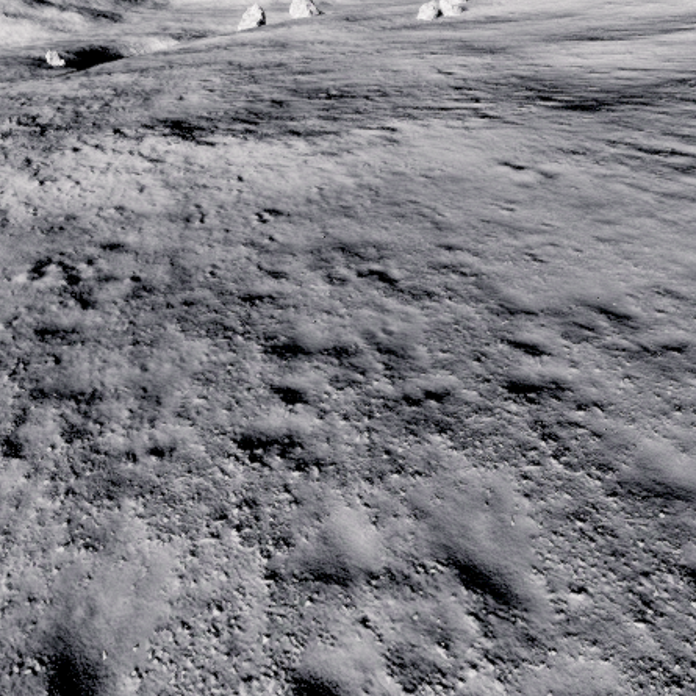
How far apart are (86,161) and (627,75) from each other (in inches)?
1146

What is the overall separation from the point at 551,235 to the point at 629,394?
219 inches

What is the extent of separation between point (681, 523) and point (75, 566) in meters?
6.95

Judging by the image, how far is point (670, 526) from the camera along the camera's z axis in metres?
5.82

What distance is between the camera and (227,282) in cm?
1136

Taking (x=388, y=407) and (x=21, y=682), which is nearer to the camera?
(x=21, y=682)

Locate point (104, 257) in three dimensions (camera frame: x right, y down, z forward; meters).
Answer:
(-6.33, -2.41, 13.06)

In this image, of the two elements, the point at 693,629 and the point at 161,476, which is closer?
the point at 693,629

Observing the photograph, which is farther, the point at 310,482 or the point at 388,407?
the point at 388,407

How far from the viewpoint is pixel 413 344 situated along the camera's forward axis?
889cm

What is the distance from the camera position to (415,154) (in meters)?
18.1

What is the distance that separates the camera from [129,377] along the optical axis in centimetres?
894

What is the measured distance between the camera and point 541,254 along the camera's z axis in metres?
11.1

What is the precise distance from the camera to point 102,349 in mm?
9706

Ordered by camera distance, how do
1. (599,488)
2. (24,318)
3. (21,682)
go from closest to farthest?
(21,682) → (599,488) → (24,318)

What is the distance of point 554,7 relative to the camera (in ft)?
189

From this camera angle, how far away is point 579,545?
18.9 feet

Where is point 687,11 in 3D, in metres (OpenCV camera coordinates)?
(32.97, -32.61, 43.89)

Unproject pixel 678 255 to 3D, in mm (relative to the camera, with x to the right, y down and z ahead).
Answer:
(7178, -2023, 10459)

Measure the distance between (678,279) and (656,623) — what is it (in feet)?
23.5

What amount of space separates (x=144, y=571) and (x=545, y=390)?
5.85m

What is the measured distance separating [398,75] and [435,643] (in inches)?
1421

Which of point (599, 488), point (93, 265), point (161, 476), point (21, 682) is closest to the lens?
point (21, 682)
